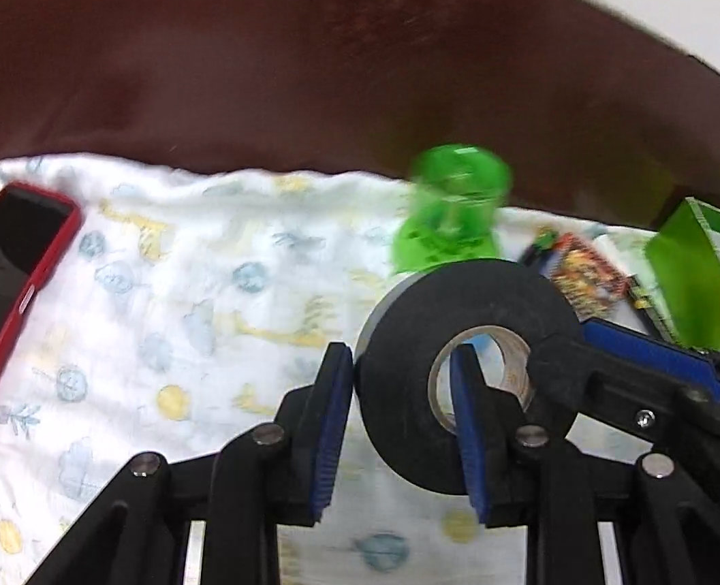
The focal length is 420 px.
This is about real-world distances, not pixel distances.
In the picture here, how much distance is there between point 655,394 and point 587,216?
246mm

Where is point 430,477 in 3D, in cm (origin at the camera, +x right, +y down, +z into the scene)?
(2.0, 5.7, 11.8)

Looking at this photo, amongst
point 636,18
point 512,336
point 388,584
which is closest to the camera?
point 512,336

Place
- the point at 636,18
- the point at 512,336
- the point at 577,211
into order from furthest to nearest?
1. the point at 636,18
2. the point at 577,211
3. the point at 512,336

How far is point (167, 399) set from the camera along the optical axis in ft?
0.597

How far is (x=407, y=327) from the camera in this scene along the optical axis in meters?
0.119

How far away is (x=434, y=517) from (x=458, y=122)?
21.3 centimetres

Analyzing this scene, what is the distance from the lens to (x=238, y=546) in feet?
0.176

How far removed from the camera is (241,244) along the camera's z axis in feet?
0.786

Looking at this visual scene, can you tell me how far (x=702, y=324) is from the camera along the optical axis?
25.3 centimetres

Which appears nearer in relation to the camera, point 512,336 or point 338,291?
point 512,336

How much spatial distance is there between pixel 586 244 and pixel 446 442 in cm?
23.6

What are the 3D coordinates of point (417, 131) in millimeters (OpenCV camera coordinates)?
(32, -94, 229)

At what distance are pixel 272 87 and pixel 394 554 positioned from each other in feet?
0.778

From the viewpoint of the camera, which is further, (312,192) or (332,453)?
(312,192)

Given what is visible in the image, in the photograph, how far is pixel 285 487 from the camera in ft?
0.237

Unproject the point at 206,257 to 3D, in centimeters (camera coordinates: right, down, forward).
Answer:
(-8.9, -1.9, 23.1)

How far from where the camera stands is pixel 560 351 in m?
0.106

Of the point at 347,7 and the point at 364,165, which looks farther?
the point at 364,165

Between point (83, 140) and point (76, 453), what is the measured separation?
7.21 inches

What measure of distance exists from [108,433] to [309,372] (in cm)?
10.7

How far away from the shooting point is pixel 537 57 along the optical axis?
0.188 meters

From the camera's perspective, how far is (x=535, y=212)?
0.930 ft
